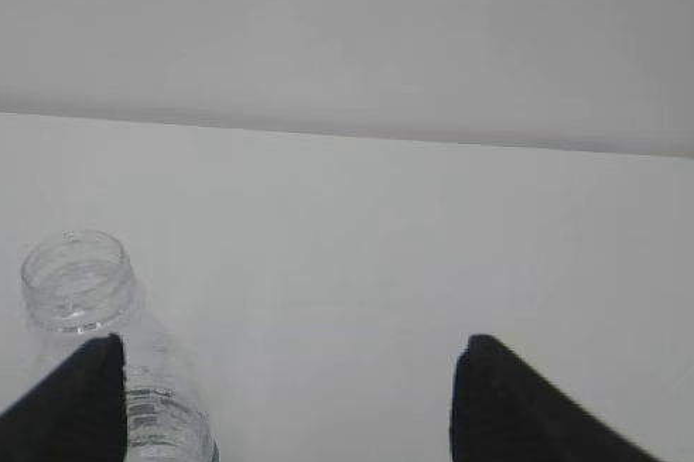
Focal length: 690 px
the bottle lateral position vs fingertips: left by 56 mm
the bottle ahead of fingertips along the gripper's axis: 71 mm
